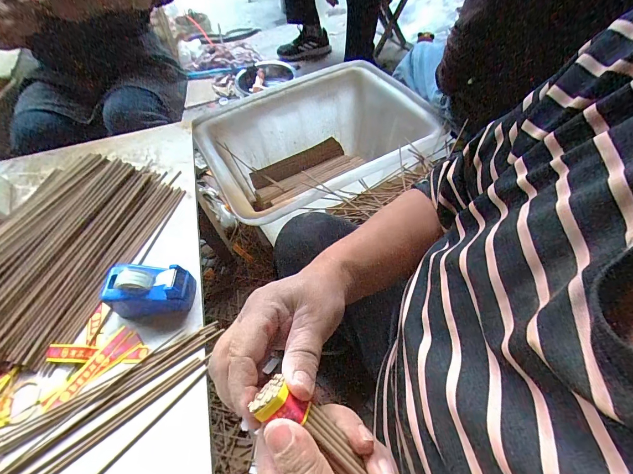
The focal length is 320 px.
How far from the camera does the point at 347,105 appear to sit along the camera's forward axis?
103.3 centimetres

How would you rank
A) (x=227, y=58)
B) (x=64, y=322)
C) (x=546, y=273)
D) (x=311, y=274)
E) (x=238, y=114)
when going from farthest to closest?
1. (x=227, y=58)
2. (x=238, y=114)
3. (x=64, y=322)
4. (x=311, y=274)
5. (x=546, y=273)

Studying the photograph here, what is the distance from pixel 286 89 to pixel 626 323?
95.6cm

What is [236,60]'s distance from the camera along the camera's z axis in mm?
1666

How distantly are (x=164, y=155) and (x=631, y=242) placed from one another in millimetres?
675

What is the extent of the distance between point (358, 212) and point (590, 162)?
511 mm

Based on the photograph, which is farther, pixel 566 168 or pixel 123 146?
pixel 123 146

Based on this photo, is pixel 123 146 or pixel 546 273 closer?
pixel 546 273

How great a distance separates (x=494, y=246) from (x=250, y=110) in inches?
34.10

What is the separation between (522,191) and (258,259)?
846 millimetres

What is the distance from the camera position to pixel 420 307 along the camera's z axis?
24.1 centimetres

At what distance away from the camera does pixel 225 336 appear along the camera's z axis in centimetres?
20.8

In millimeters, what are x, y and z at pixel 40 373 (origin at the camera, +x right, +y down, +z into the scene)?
(-337, 167, 397)

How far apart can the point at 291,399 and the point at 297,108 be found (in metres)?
0.944

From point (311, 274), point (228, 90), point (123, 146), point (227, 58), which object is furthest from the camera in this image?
point (227, 58)

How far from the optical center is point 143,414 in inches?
14.42

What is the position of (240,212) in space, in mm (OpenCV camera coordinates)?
(-162, -53, 693)

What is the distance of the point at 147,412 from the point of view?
1.203 feet

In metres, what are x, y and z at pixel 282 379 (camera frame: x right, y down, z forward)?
(-0.019, 0.079, 0.180)

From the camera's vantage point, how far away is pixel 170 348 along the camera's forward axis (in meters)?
0.403

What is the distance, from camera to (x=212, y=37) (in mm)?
1992

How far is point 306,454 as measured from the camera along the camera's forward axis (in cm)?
15.8

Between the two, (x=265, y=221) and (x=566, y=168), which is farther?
(x=265, y=221)
